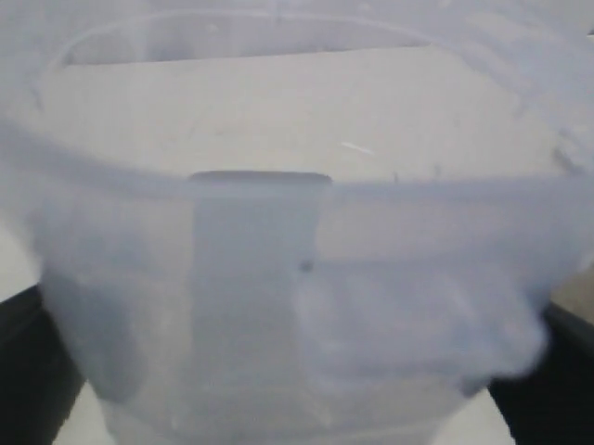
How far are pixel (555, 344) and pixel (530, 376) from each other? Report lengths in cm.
The direct distance between pixel (555, 344) and pixel (530, 376) works out to 1.3 cm.
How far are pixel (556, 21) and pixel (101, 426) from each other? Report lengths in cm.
The direct distance between pixel (556, 21) and pixel (101, 426) works out to 66.9 cm.
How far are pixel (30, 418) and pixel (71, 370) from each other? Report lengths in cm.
The direct distance between pixel (30, 418) and pixel (71, 370) works out to 1.6 cm.
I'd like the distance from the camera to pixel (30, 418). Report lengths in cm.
Pixel (30, 418) lies at roughly 8.9 cm from the camera.
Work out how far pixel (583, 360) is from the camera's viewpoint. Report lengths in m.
In camera coordinates, pixel (583, 360) has a depth of 0.081 m.
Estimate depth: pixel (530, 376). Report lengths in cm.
The camera sees pixel (530, 376) at a depth of 9.8 cm.
